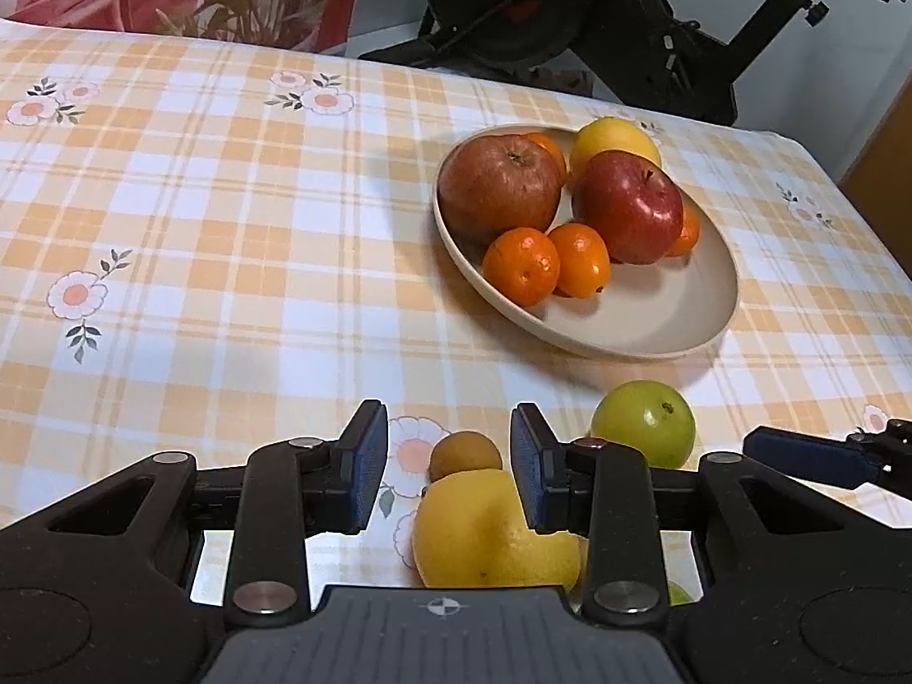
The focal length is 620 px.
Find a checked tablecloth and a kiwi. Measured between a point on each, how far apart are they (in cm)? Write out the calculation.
Checked tablecloth: pixel (128, 224), depth ≈ 29.7 cm
Kiwi: pixel (465, 451), depth ≈ 23.3 cm
Gap across the image ≈ 20.0 cm
Depth gap = 29.7 - 23.3 = 6.4 cm
Distance = √(gap across the image² + depth gap²) = √(20.0² + 6.4²) = 21.0 cm
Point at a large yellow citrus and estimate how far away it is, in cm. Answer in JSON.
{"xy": [491, 527], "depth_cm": 18.2}
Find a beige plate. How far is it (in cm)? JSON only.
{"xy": [655, 327], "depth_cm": 33.7}
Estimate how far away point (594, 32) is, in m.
1.28
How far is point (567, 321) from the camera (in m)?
0.32
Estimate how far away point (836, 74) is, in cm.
117.5
